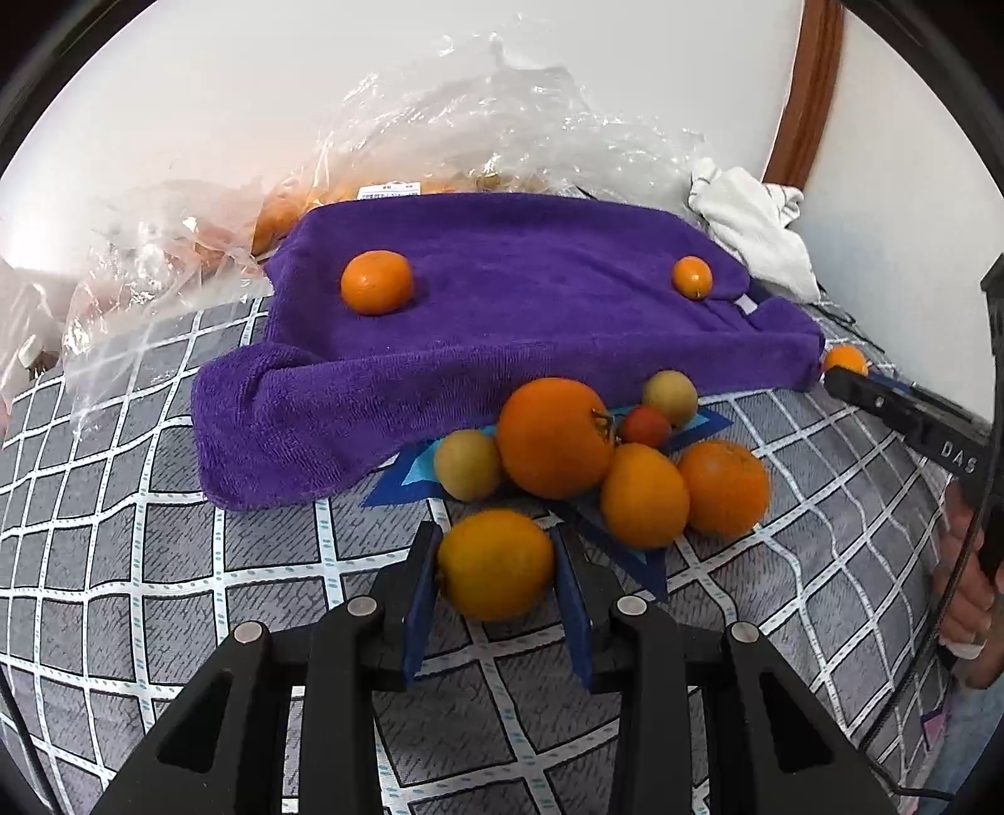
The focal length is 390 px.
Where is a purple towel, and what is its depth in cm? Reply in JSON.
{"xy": [528, 287], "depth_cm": 23.1}
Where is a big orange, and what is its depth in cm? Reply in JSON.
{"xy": [552, 434], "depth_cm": 11.9}
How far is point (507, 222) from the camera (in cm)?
28.2
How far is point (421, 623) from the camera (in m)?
0.081
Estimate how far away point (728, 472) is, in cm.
12.3
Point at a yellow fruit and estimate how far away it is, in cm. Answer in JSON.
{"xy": [496, 558], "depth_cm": 9.8}
